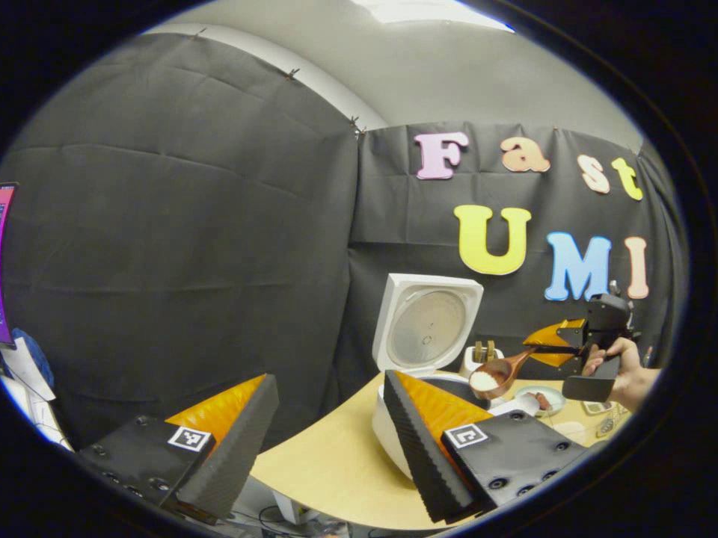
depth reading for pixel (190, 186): 19.3 inches.
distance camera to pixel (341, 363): 45.5 inches.
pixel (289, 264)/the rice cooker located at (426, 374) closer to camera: The rice cooker located at (426, 374).
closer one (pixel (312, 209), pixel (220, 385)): Pixel (220, 385).
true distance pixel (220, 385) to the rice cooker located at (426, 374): 24.8 inches.
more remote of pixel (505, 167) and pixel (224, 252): Pixel (505, 167).
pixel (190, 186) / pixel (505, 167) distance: 49.0 inches.
